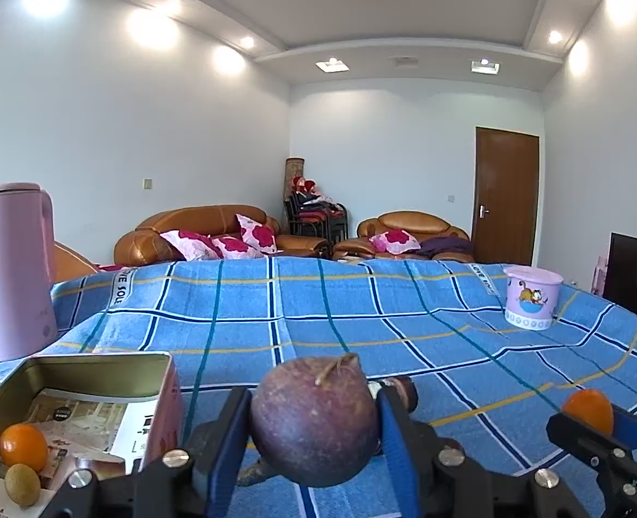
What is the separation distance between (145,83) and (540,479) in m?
3.178

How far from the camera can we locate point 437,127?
400.4 cm

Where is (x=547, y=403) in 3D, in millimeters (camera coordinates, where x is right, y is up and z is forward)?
(212, -122, 230)

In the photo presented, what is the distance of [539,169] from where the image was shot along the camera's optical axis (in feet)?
11.787

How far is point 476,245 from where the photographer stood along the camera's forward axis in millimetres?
3991

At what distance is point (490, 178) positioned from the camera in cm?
385.1

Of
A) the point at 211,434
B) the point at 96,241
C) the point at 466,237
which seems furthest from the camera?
the point at 466,237

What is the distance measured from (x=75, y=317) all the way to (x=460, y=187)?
4.341 meters

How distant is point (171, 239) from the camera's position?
7.581ft

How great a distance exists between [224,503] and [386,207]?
4.432 metres

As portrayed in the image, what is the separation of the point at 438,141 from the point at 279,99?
2.225 meters

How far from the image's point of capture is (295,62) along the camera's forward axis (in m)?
3.814

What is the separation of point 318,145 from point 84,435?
15.549ft

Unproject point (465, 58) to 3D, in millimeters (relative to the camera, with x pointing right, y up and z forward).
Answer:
(1702, 2441, 3149)

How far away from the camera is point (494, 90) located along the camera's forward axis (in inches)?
143.90

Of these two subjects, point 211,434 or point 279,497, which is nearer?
point 211,434

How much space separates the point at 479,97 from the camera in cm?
375.1

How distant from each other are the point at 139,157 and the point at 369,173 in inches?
115.01

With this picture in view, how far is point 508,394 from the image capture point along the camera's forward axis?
0.255 m

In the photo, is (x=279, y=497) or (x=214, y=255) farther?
(x=214, y=255)

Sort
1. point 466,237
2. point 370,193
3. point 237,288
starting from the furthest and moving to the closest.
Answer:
point 370,193, point 466,237, point 237,288

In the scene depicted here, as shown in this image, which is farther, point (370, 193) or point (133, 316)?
point (370, 193)

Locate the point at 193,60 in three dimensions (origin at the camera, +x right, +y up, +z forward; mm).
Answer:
(-1233, 2074, 2783)
